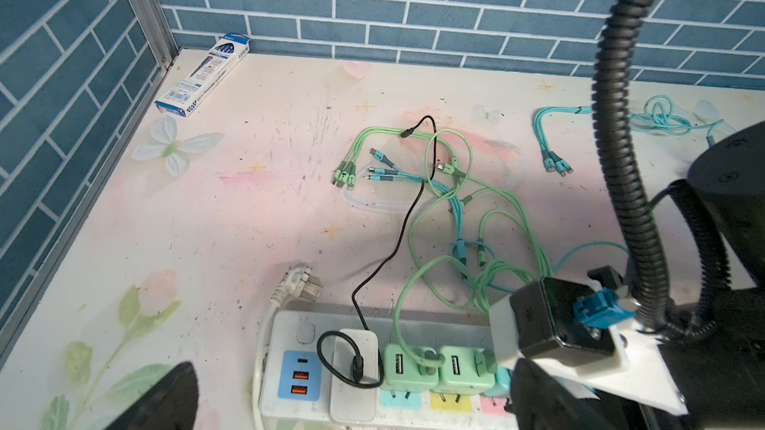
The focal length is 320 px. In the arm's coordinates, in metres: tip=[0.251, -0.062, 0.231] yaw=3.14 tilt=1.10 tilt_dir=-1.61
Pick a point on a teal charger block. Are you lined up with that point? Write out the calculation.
Teal charger block: at (465, 379)
Where the gripper would land if it went straight down: (329, 416)
Gap right in the picture: about 0.096 m
Gap up in the picture: about 0.018 m
Picture right, in the arm's axes = (cos(yaw), sin(yaw)) = (cos(3.14), sin(3.14)) = (-1.000, 0.002)
Picture up, in the arm's axes = (-sin(yaw), cos(yaw)) = (-0.002, -1.000)
Move = gap right * picture right + gap up * picture up = 0.096 * (-1.000, 0.002) + 0.018 * (-0.002, -1.000) = (-0.096, -0.018) m
Goal = tip + move = (0.251, -0.062) + (-0.096, -0.018) = (0.155, -0.080) m
Distance to move = sqrt((-0.096)^2 + (-0.018)^2) = 0.098 m
Lined up (within 0.02 m)? 0.098 >= 0.02, so no
